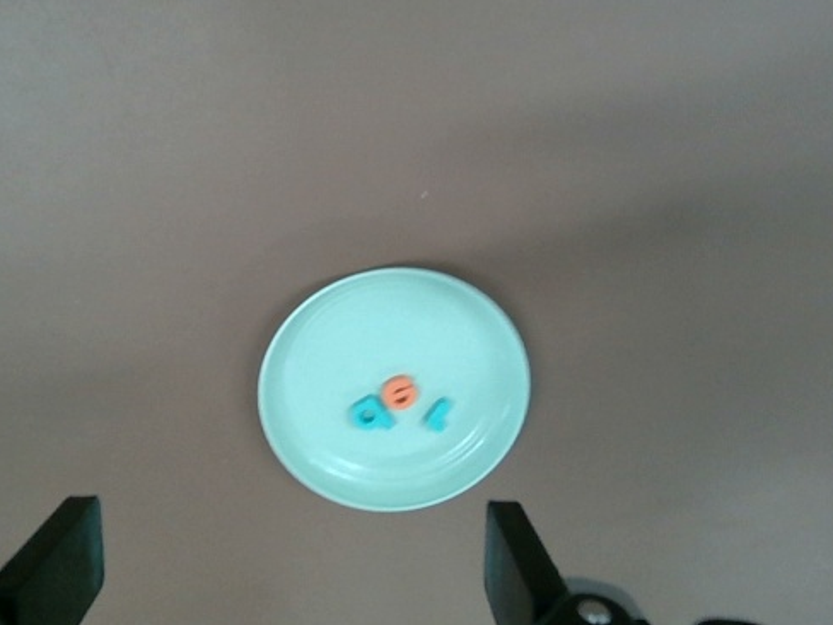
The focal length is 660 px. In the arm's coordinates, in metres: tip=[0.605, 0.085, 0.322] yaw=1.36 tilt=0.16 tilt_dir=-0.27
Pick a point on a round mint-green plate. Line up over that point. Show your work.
Round mint-green plate: at (413, 323)
Going straight down, the gripper lands at: (327, 235)
Error right in the image ~ 0.063 m
Error up in the image ~ -0.066 m
Image right, in the arm's axes = (cos(yaw), sin(yaw)) = (cos(1.36), sin(1.36)) = (0.209, 0.978)
Image up, in the arm's axes = (-sin(yaw), cos(yaw)) = (-0.978, 0.209)
Move = error right * image right + error up * image up = 0.063 * (0.209, 0.978) + (-0.066) * (-0.978, 0.209) = (0.078, 0.048) m
New position = tip + move = (0.605, 0.085) + (0.078, 0.048) = (0.683, 0.133) m
Distance to move = sqrt(0.078**2 + 0.048**2) = 0.092 m
Lined up to begin with (within 0.02 m)? 0.092 >= 0.02, so no
